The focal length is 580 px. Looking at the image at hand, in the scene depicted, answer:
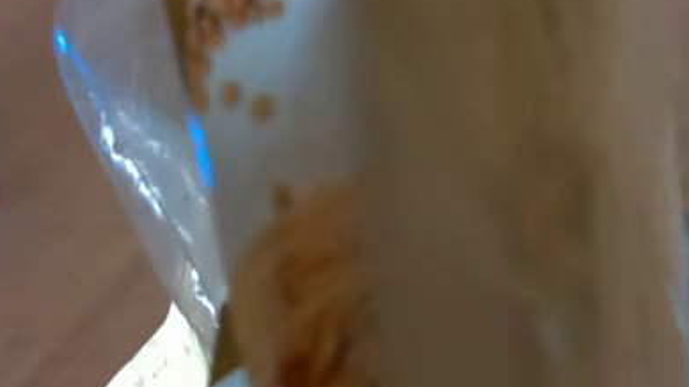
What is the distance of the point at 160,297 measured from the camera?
0.384m

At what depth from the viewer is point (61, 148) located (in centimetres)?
40.9

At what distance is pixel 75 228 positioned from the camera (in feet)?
1.329

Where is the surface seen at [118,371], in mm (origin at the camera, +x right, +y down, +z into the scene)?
(-151, 120, 394)

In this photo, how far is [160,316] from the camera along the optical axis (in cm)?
38.4

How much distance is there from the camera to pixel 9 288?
0.422 metres

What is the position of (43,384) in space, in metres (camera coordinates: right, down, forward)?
(-0.210, 0.133, 0.412)

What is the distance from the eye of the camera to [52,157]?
412mm

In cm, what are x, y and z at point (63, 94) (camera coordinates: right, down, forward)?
(-19.5, -6.9, 41.0)

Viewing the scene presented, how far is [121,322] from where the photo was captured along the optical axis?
1.289 ft

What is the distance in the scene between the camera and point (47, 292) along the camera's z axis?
412 millimetres

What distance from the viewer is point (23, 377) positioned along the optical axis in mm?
417

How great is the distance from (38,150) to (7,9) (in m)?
0.106
